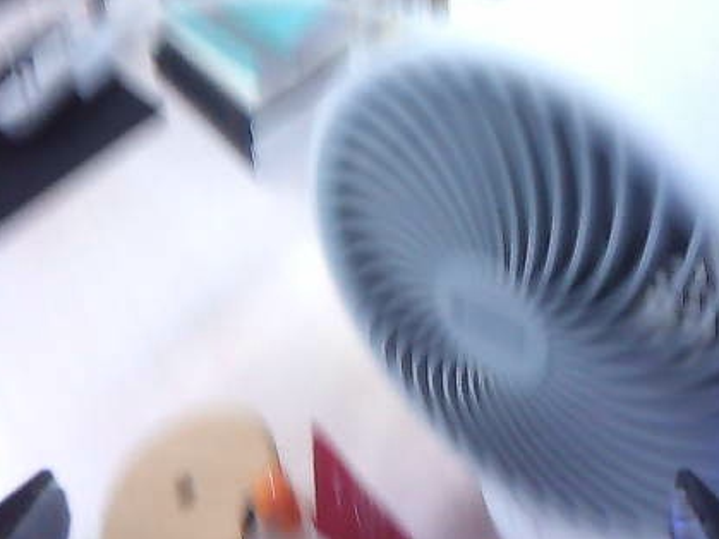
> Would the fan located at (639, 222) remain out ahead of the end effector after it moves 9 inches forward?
No.
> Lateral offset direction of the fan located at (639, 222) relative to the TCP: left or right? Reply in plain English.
The side of the gripper that the fan located at (639, 222) is on is the right.
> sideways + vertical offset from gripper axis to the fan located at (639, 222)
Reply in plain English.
Aligning the claw with the fan located at (639, 222) in the gripper frame takes 2.3 inches to the right and 1.3 inches down.
